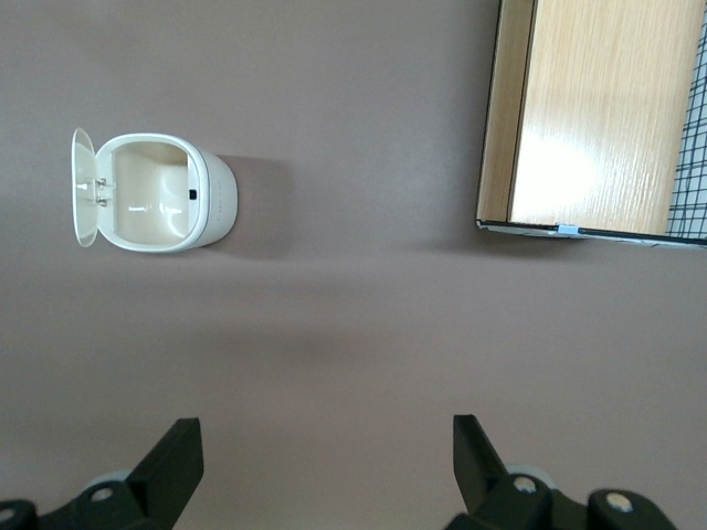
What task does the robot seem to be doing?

It may be about to handle the small white bin, but the gripper isn't holding anything yet.

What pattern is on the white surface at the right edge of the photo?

A dark grid pattern

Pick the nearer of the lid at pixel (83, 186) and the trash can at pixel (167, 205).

The lid.

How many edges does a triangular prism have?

A triangular prism has nine edges.

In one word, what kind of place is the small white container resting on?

Tabletop

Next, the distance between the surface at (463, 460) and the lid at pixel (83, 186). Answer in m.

0.470 meters.

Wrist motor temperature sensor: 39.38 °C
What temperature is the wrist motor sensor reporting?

The wrist motor sensor is reporting 39.38 °C.

